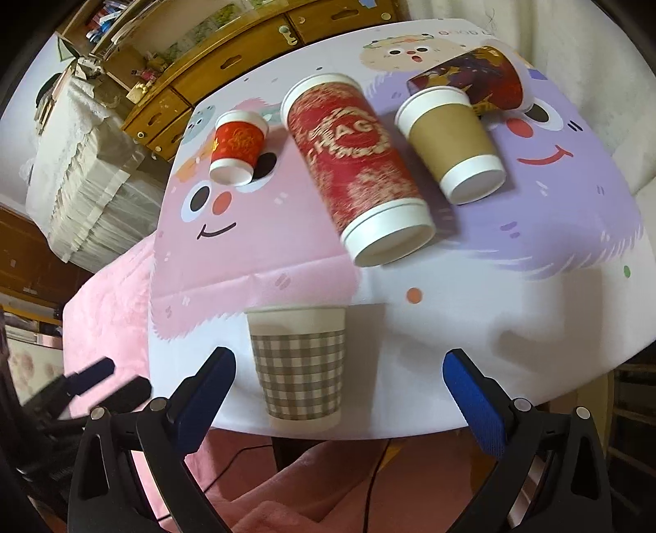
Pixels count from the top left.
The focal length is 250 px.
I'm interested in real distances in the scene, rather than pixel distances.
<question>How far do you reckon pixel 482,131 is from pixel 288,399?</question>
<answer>About 0.293 m apart.</answer>
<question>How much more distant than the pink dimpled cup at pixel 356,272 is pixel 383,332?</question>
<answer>I don't see any pink dimpled cup in this image.</answer>
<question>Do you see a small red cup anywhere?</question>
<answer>yes</answer>
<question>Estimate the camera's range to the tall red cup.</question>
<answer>0.179 m.</answer>
